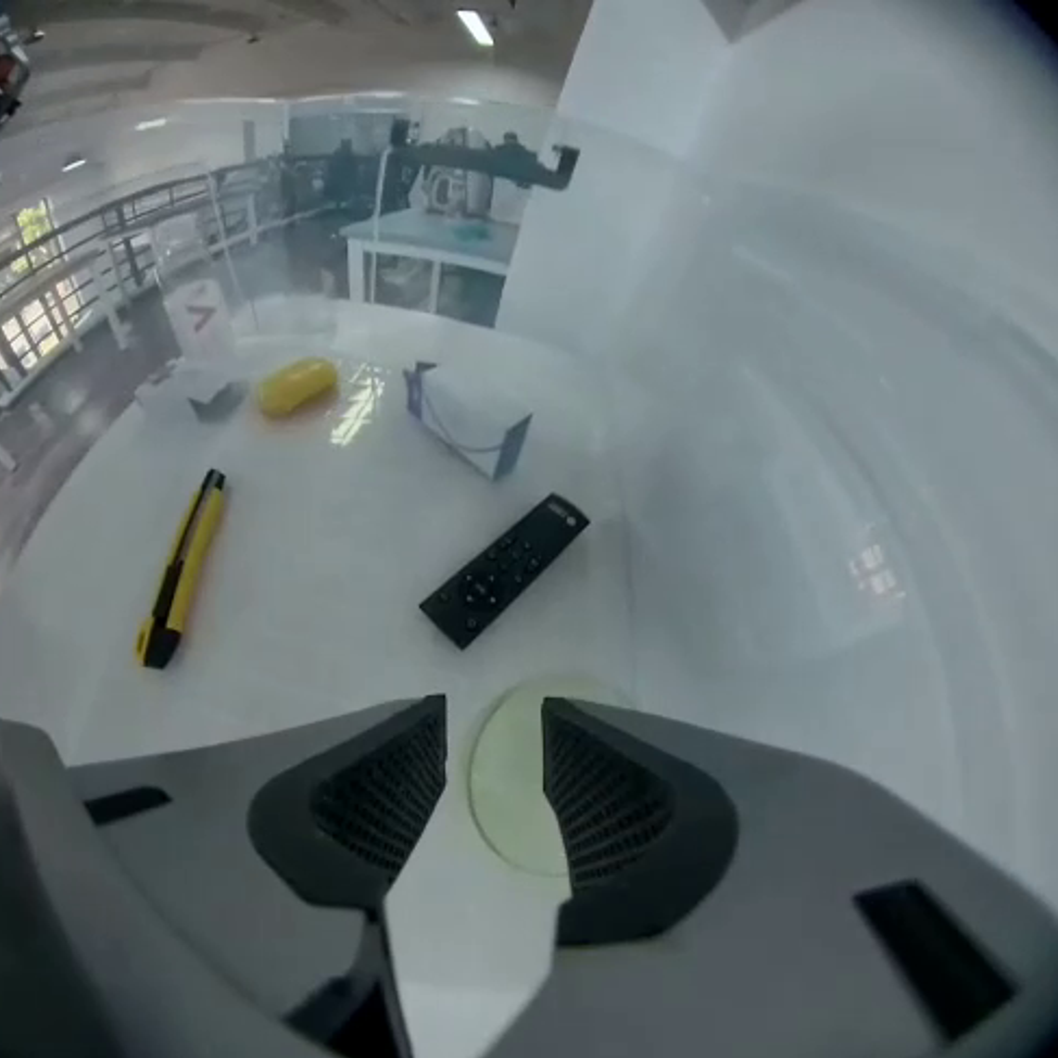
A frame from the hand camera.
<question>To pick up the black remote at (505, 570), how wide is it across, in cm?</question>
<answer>4.5 cm or so.</answer>
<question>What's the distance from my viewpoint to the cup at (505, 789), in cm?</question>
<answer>Roughly 19.8 cm.</answer>
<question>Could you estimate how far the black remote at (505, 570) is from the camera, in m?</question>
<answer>I'd say 0.260 m.</answer>
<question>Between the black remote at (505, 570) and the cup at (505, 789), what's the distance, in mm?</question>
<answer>Around 162 mm, point to point.</answer>
